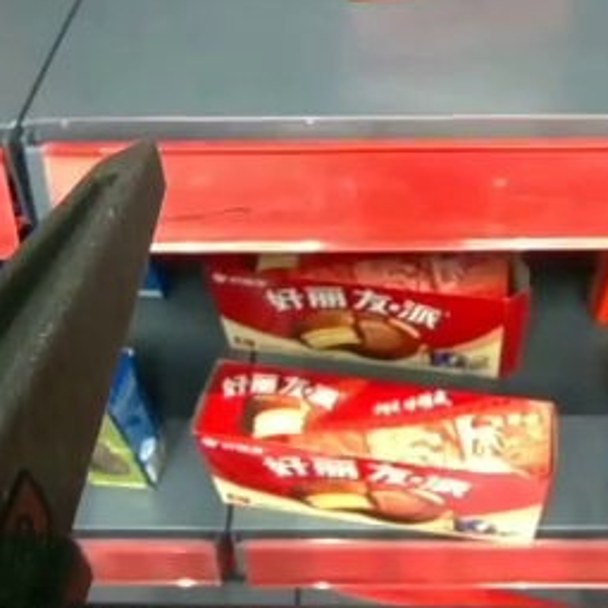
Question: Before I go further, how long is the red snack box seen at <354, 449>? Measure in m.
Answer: 0.242 m.

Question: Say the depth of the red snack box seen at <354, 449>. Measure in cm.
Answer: 51.8 cm.

